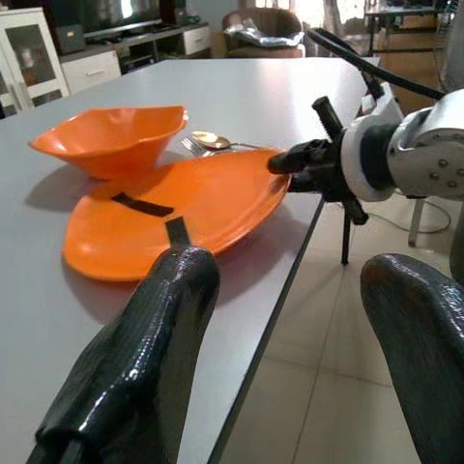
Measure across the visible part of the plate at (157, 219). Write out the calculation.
Real span ≈ 20.6 cm
Opposite edges: (62, 251), (286, 177)
Apparent span = √((286 − 62)² + (251 − 177)²) = 236 px
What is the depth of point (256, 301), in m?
0.287
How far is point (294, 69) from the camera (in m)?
0.943
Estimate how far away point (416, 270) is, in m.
0.085
